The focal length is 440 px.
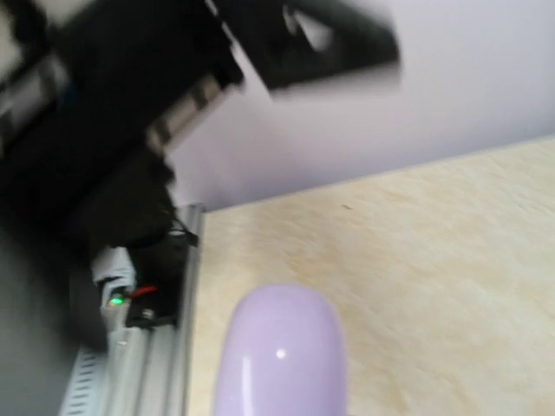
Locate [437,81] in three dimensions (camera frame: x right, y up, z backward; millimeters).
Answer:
(287, 221, -730)

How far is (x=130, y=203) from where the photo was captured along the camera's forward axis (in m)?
0.150

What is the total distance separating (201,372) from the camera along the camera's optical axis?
1.377 feet

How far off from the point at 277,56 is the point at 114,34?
0.172 feet

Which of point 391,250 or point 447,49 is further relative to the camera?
point 447,49

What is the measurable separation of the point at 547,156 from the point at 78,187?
0.757 meters

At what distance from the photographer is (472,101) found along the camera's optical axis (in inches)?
29.64

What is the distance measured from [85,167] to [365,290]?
390mm

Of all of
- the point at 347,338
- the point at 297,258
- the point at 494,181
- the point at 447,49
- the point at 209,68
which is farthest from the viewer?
the point at 447,49

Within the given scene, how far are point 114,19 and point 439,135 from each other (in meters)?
0.742

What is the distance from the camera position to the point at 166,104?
15.6cm

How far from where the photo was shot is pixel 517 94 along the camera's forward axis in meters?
0.755

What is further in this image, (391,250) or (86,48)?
(391,250)

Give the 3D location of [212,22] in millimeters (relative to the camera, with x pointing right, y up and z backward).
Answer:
(-22, 67, -151)

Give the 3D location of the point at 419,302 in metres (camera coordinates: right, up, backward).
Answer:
(0.153, -0.098, -0.446)

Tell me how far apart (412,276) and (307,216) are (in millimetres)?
213

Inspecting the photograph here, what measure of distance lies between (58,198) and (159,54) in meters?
0.061

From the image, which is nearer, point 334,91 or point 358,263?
point 358,263

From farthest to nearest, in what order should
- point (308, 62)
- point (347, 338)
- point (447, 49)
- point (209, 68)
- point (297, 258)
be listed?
point (447, 49) → point (297, 258) → point (347, 338) → point (209, 68) → point (308, 62)

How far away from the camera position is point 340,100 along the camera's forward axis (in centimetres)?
72.8

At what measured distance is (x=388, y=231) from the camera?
0.578m

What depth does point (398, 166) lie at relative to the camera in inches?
31.22

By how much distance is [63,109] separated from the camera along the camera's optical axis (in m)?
0.134
